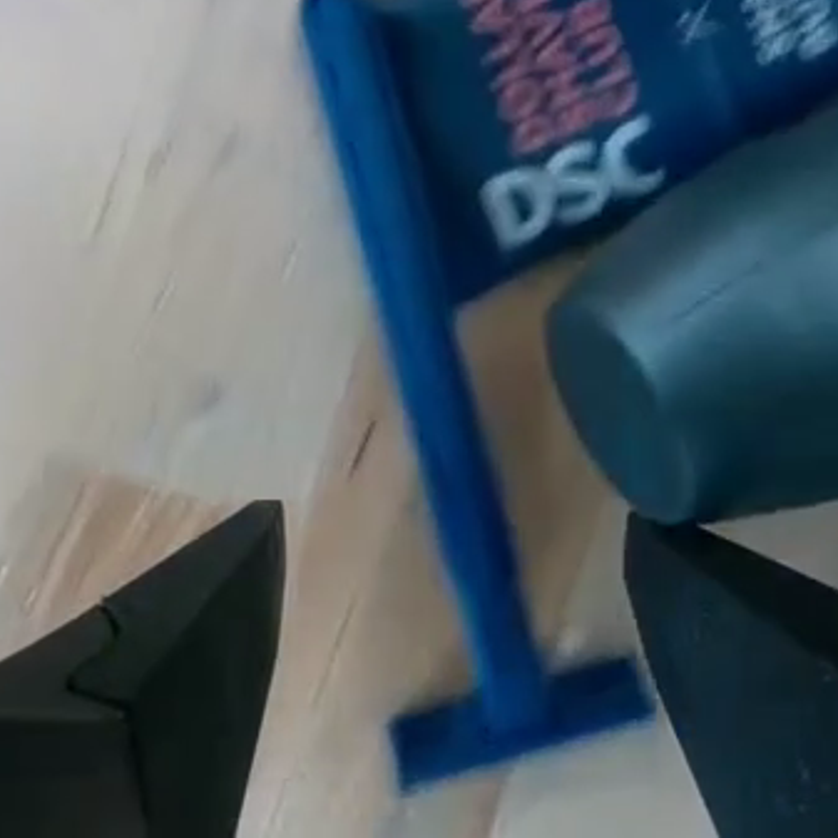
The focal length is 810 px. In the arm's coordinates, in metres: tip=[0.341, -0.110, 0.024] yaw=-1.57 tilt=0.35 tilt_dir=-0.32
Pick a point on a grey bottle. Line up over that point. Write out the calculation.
Grey bottle: at (829, 317)
Spot straight below the gripper: (456, 535)
Gap right in the image: about 0.035 m
Gap up in the image: about 0.027 m
Image right, in the arm's axes = (cos(yaw), sin(yaw)) = (cos(-1.57), sin(-1.57)) = (0.001, -1.000)
Image up, in the arm's axes = (-sin(yaw), cos(yaw)) = (1.000, 0.001)
Move = gap right * image right + gap up * image up = 0.035 * (0.001, -1.000) + 0.027 * (1.000, 0.001) = (0.027, -0.035) m
Goal = tip + move = (0.341, -0.110) + (0.027, -0.035) = (0.368, -0.145) m
Length of the move = sqrt(0.027^2 + (-0.035)^2) = 0.044 m
Lined up already (within 0.02 m)? 0.044 >= 0.02, so no
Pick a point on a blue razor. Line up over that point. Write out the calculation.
Blue razor: at (428, 416)
Spot straight below the gripper: (456, 535)
Gap right in the image: about -0.004 m
Gap up in the image: about 0.016 m
Image right, in the arm's axes = (cos(yaw), sin(yaw)) = (cos(-1.57), sin(-1.57)) = (0.001, -1.000)
Image up, in the arm's axes = (-sin(yaw), cos(yaw)) = (1.000, 0.001)
Move = gap right * image right + gap up * image up = -0.004 * (0.001, -1.000) + 0.016 * (1.000, 0.001) = (0.016, 0.004) m
Goal = tip + move = (0.341, -0.110) + (0.016, 0.004) = (0.357, -0.106) m
Length of the move = sqrt(0.016^2 + 0.004^2) = 0.016 m
Lined up already (within 0.02 m)? 0.016 < 0.02, so yes
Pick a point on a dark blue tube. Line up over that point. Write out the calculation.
Dark blue tube: at (699, 55)
Spot straight below the gripper: (456, 535)
Gap right in the image: about 0.030 m
Gap up in the image: about 0.062 m
Image right, in the arm's axes = (cos(yaw), sin(yaw)) = (cos(-1.57), sin(-1.57)) = (0.001, -1.000)
Image up, in the arm's axes = (-sin(yaw), cos(yaw)) = (1.000, 0.001)
Move = gap right * image right + gap up * image up = 0.030 * (0.001, -1.000) + 0.062 * (1.000, 0.001) = (0.062, -0.030) m
Goal = tip + move = (0.341, -0.110) + (0.062, -0.030) = (0.403, -0.140) m
Length of the move = sqrt(0.062^2 + (-0.030)^2) = 0.069 m
Lined up already (within 0.02 m)? 0.069 >= 0.02, so no
